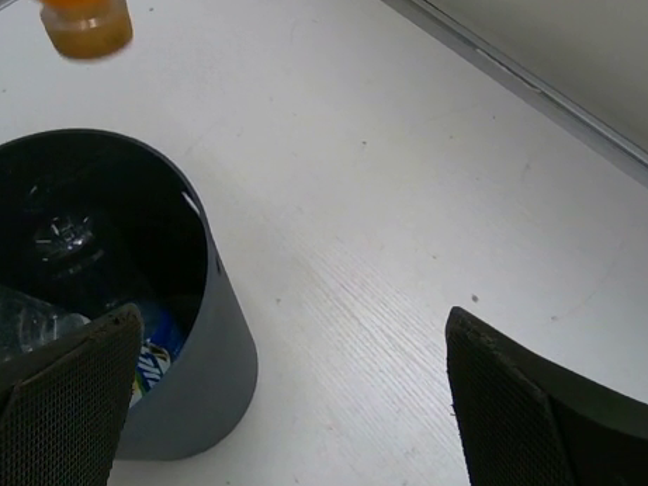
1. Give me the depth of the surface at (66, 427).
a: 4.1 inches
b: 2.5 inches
a
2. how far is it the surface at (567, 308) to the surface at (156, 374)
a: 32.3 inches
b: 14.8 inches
b
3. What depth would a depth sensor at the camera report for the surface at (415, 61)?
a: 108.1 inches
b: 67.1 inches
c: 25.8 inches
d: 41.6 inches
c
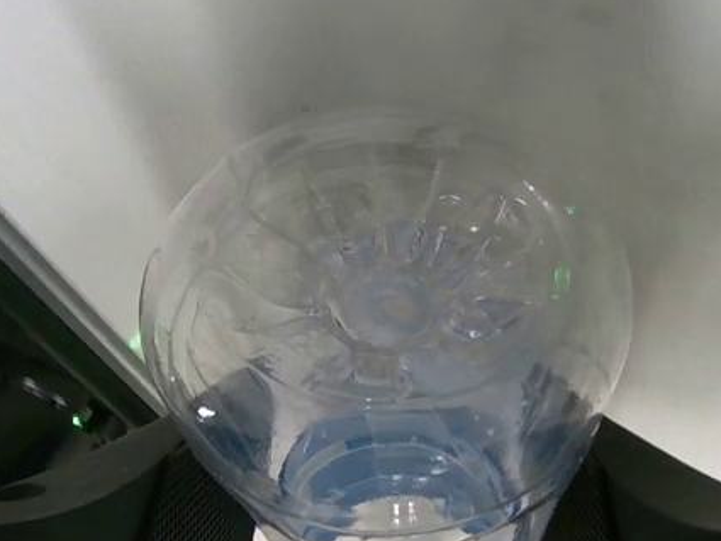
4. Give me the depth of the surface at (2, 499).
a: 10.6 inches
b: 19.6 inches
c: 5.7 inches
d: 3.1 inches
d
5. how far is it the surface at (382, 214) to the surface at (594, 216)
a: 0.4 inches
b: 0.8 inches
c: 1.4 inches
c
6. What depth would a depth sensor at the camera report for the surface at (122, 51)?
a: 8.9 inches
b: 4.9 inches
b
